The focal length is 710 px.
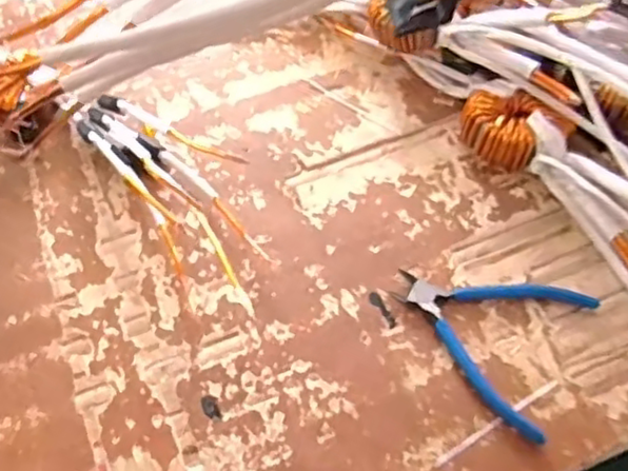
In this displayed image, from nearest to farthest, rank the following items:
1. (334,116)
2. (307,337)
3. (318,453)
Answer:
(318,453), (307,337), (334,116)

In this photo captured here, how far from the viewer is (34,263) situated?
0.570 metres

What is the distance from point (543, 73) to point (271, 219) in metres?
0.267

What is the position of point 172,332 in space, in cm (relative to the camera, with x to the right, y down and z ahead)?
(-11.1, 7.5, 54.4)

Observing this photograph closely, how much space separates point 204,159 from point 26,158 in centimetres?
17.0

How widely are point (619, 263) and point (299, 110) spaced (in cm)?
30.5

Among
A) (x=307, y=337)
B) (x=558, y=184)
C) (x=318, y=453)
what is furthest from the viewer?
(x=558, y=184)

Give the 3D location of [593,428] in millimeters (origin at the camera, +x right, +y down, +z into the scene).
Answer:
(186, 130, 524)

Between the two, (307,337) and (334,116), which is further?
(334,116)

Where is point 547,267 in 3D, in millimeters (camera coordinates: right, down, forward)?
(183, 24, 603)

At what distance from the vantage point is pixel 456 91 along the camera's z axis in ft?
2.298

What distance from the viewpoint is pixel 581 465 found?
0.508 metres

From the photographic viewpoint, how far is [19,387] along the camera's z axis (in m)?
0.506

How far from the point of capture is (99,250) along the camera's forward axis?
0.586 meters

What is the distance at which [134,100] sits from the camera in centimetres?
69.5

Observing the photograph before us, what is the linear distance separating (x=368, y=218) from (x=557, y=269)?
153 mm

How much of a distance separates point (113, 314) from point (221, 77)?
0.288m

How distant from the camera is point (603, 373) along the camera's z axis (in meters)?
0.551

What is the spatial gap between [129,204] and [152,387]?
6.93 inches

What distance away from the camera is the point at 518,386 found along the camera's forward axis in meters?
0.537

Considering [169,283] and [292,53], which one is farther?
[292,53]

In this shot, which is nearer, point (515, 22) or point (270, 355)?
point (270, 355)

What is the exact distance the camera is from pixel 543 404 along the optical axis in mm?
534
